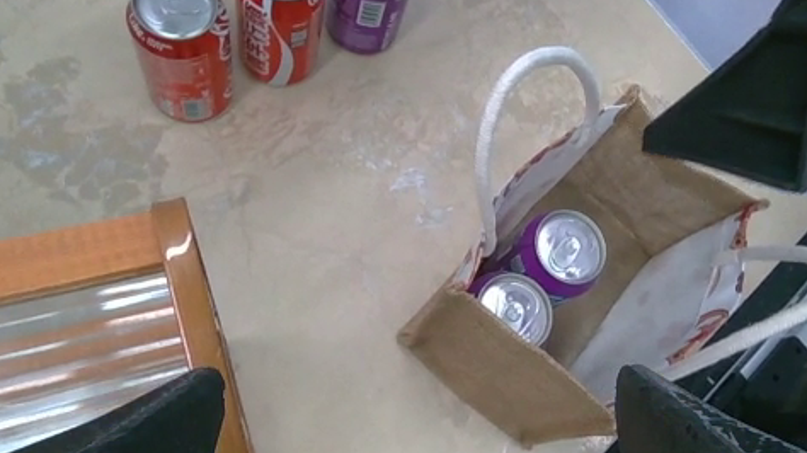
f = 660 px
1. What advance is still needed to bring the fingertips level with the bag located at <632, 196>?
About 12.8 in
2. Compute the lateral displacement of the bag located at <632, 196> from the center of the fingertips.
Right 6.1 in
